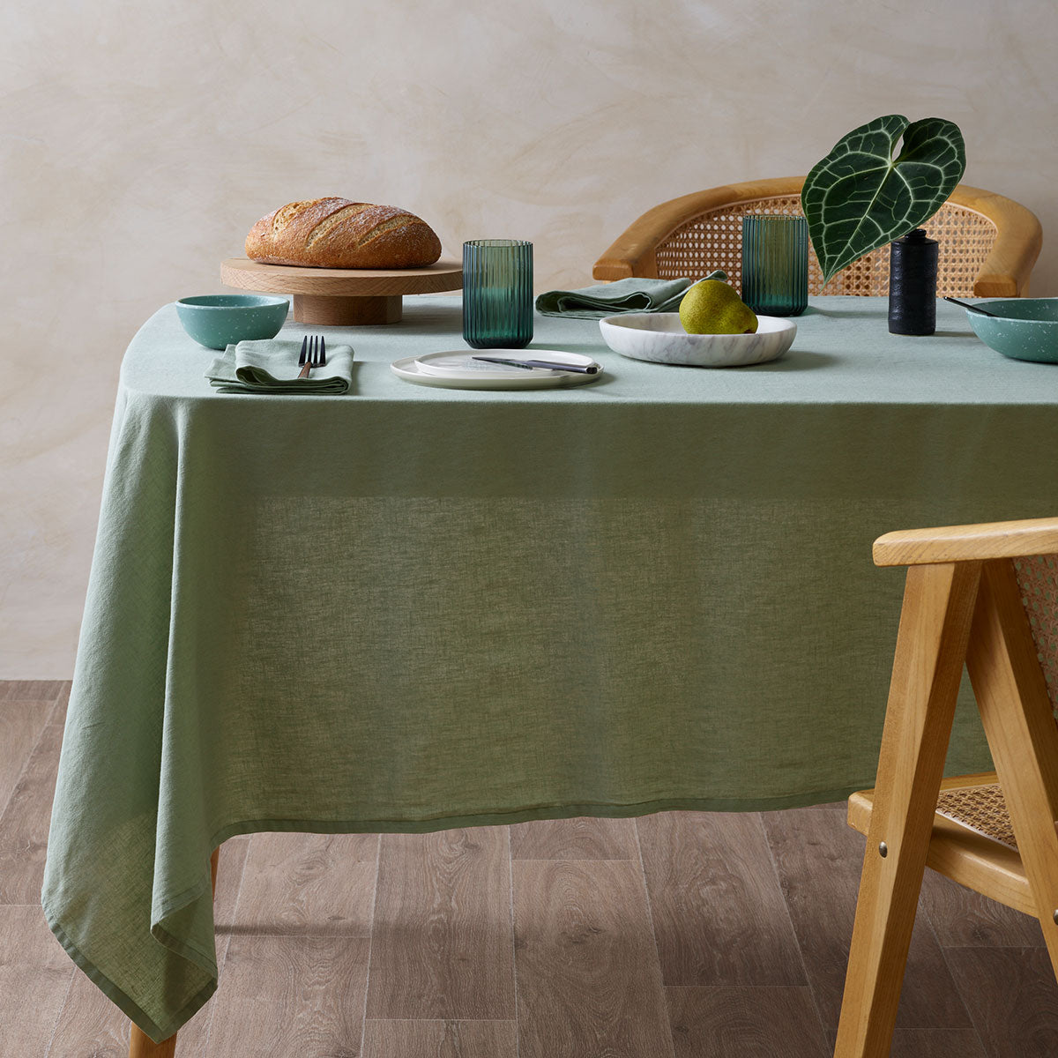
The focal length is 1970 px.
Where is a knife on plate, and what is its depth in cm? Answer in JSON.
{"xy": [541, 364], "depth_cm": 228.9}
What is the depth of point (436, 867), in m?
2.989
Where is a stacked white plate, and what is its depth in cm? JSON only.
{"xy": [491, 375], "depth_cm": 223.9}
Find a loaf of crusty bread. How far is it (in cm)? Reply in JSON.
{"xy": [342, 236], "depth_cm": 266.2}
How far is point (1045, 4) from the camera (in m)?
3.706
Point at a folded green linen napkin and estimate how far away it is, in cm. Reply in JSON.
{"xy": [617, 298], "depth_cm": 277.2}
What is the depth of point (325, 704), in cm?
225.9
